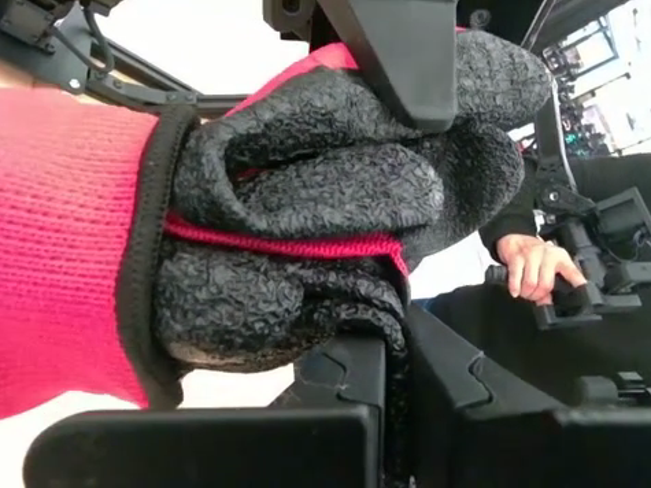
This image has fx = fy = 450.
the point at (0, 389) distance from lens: 10.7 centimeters
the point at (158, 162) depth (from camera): 9.5 centimeters
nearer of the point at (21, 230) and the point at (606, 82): The point at (21, 230)
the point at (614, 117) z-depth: 375.3 centimeters
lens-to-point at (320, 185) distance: 9.5 centimeters
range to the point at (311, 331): 9.3 centimeters
